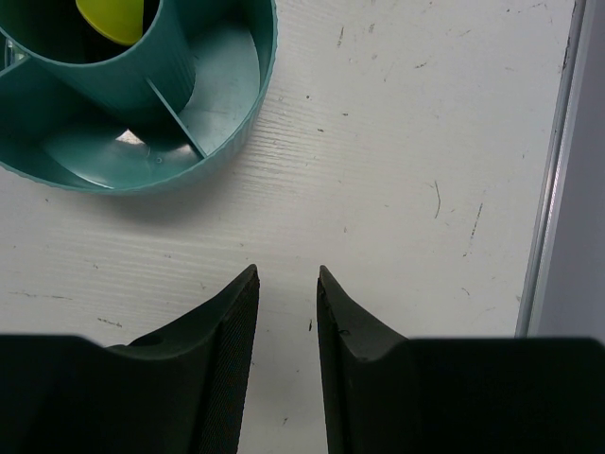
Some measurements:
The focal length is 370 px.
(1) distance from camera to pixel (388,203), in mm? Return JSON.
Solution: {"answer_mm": 278}
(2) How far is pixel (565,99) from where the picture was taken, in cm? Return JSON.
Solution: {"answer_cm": 30.3}
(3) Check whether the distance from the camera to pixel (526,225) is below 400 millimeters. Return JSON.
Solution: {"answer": true}
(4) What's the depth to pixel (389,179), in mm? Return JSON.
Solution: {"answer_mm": 277}
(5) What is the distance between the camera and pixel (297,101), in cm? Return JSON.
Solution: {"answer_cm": 26.2}
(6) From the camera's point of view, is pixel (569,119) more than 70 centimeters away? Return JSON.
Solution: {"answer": false}
